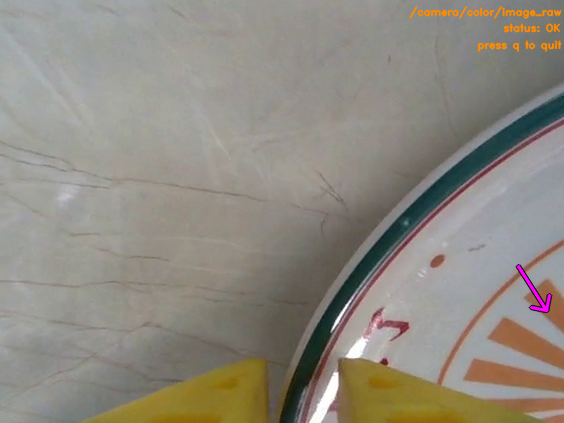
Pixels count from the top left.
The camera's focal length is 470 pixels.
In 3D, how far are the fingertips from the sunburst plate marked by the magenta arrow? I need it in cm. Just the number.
6.0

